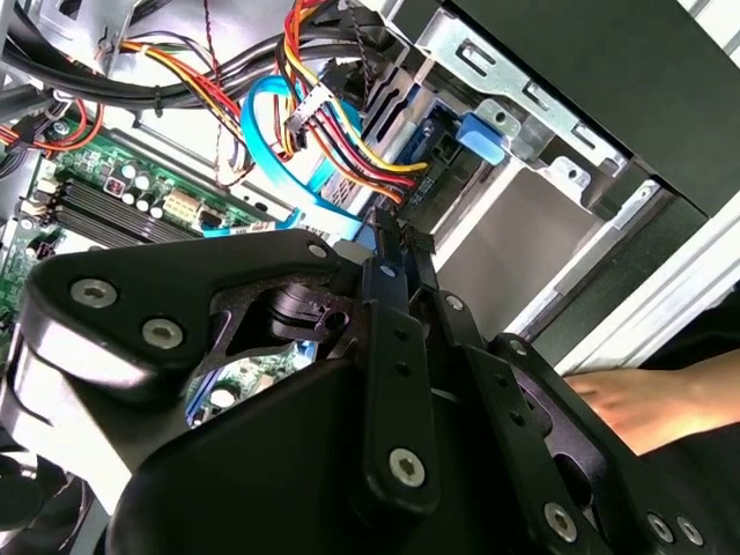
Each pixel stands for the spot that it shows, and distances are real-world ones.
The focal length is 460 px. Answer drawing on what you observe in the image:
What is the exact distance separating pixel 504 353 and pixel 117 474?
0.09 metres

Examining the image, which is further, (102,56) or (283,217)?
(283,217)

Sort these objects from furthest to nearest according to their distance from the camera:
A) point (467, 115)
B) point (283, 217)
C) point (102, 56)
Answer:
point (283, 217)
point (102, 56)
point (467, 115)

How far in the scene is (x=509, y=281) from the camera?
23.7 cm

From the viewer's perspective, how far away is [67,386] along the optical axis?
0.218ft

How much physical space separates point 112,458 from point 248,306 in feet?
0.13

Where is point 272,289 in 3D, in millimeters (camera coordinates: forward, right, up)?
(104, -22, -3)

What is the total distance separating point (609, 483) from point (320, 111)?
0.406 ft

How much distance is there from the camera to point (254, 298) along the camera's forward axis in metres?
0.10

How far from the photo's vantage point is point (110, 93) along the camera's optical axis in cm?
21.4

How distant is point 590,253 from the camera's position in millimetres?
173

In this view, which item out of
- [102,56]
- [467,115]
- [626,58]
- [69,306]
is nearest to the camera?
[69,306]

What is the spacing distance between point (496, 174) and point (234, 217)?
0.655ft

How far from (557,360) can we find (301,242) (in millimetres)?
132

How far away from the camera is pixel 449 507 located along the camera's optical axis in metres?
0.07

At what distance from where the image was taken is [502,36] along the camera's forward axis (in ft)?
0.42

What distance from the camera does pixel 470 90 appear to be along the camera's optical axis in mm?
157

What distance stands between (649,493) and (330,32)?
21.2 centimetres

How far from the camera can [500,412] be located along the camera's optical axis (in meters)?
0.08

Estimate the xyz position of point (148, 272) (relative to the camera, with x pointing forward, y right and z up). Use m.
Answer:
(0.079, -0.038, 0.001)

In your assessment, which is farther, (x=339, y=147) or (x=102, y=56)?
(x=102, y=56)

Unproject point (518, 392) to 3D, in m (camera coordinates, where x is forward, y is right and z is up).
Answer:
(0.091, 0.030, -0.023)

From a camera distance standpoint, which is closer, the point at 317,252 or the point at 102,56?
the point at 317,252
